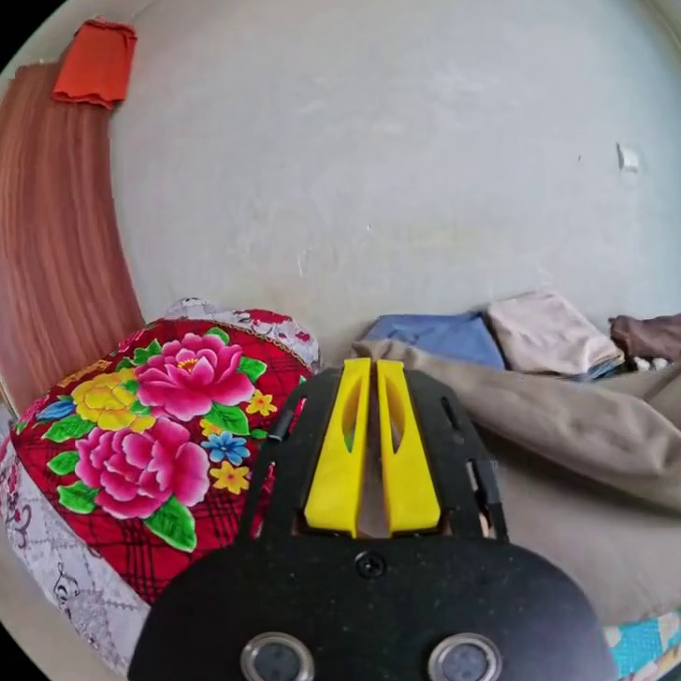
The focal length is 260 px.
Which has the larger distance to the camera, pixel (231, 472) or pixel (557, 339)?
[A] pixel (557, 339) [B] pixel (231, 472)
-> [A] pixel (557, 339)
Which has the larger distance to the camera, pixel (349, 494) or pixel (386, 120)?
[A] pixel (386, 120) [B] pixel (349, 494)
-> [A] pixel (386, 120)
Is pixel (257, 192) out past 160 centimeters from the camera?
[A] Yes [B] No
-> [B] No
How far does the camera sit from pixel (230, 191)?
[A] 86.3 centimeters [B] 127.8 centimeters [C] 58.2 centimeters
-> [A] 86.3 centimeters
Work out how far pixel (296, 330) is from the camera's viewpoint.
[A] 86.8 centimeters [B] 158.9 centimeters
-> [A] 86.8 centimeters
